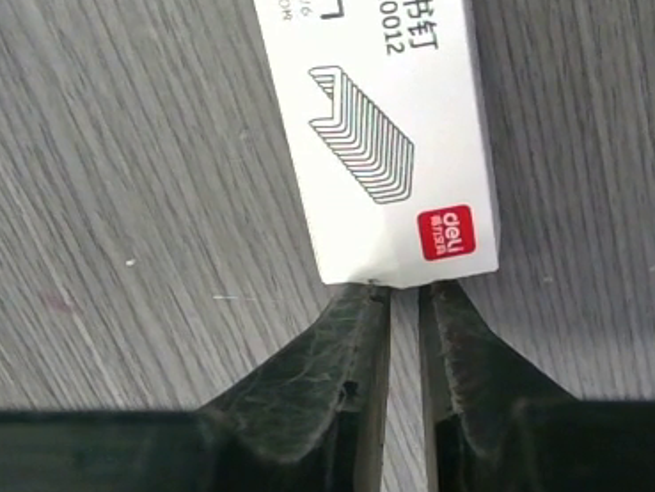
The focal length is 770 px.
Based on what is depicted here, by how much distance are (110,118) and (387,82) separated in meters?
0.060

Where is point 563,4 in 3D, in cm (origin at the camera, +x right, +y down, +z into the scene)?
(3.7, -3.8, 11.5)

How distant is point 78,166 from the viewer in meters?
0.154

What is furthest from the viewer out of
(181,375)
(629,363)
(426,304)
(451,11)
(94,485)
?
(181,375)

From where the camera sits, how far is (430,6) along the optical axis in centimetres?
10.5

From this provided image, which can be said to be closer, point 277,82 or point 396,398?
point 277,82

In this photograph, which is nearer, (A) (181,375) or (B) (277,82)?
(B) (277,82)

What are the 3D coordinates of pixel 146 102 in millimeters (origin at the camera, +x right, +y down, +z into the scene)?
(-32, -26, 142)

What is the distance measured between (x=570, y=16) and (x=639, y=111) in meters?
0.020

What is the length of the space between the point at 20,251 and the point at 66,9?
0.185 feet

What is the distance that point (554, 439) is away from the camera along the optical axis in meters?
0.035

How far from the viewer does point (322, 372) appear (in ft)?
0.302

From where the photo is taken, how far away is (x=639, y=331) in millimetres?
145

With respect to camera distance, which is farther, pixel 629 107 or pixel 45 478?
pixel 629 107

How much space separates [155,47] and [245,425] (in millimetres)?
82

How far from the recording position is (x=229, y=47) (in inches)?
5.22

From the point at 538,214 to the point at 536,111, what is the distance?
0.020 metres

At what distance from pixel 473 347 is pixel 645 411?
65 millimetres

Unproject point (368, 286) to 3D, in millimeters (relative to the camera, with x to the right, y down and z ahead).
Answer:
(7, 7, 128)

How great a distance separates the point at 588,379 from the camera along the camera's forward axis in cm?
15.4

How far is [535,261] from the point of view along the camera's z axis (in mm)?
142

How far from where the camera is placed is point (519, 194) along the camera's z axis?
0.443ft

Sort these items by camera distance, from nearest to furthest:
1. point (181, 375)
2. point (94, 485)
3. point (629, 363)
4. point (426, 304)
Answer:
1. point (94, 485)
2. point (426, 304)
3. point (629, 363)
4. point (181, 375)
